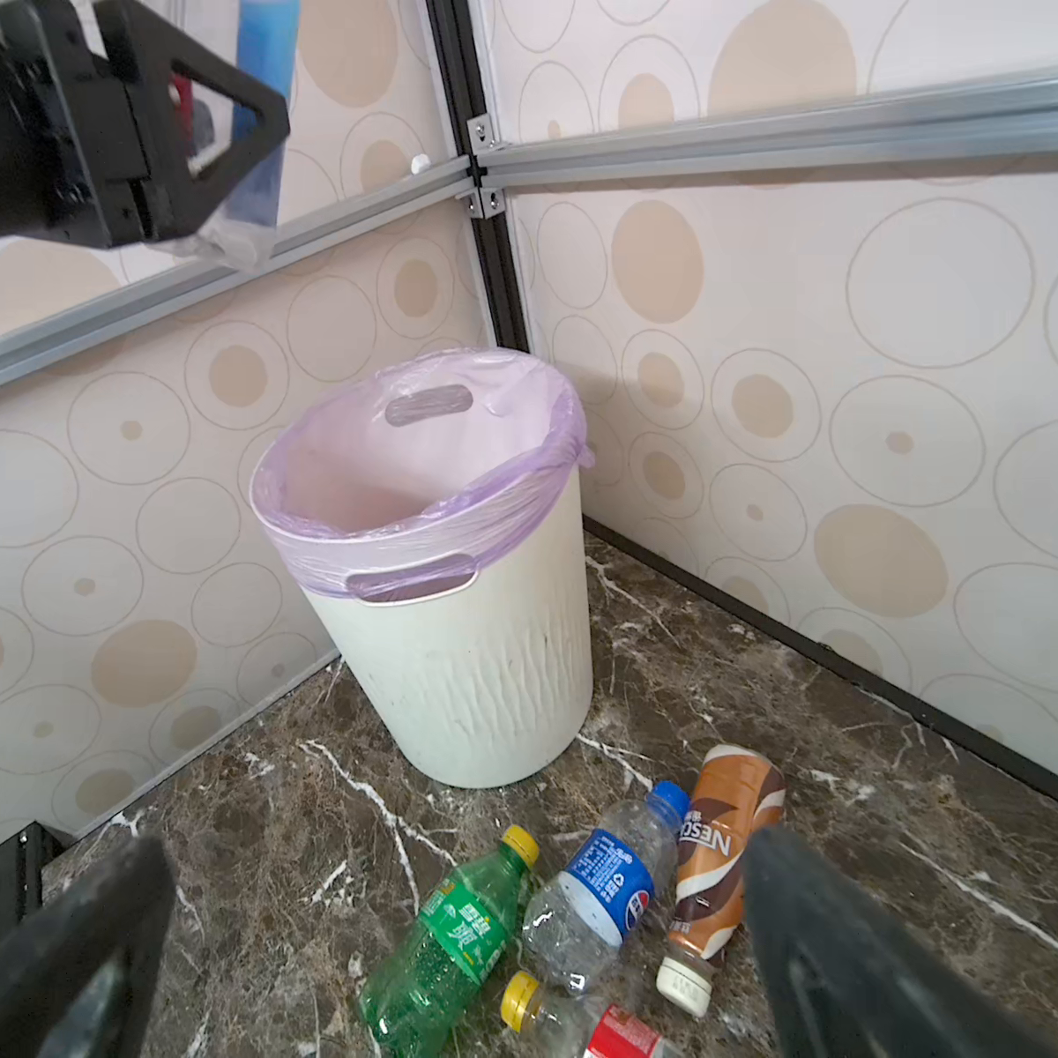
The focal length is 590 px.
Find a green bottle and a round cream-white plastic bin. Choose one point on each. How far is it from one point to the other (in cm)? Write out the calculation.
Green bottle: at (419, 989), depth ≈ 39.8 cm
Round cream-white plastic bin: at (472, 663), depth ≈ 44.0 cm
Difference in the image plane ≈ 20.0 cm
Depth difference = 44.0 − 39.8 = 4.2 cm
Straight-line distance = √(difference in the image plane² + depth difference²) = √(20.0² + 4.2²) = 20.4 cm
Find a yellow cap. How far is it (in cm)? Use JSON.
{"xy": [519, 994], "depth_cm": 38.9}
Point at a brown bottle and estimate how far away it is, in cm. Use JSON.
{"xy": [742, 787], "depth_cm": 43.2}
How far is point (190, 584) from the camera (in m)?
0.660
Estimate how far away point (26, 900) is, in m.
0.581
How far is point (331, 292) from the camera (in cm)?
63.5
